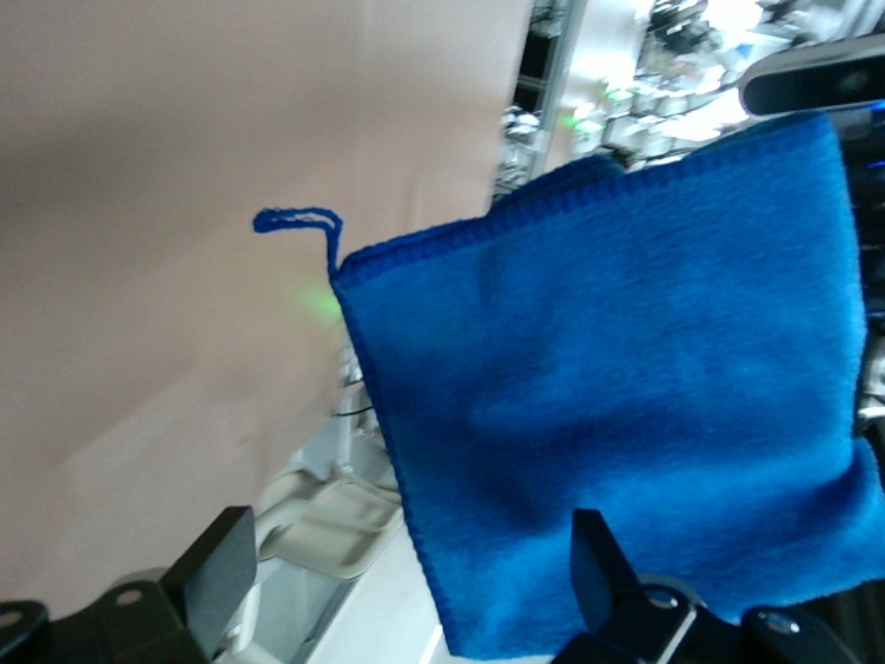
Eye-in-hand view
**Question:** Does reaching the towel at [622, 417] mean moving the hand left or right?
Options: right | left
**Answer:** right

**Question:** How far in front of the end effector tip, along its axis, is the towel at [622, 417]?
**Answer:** 0.018 m

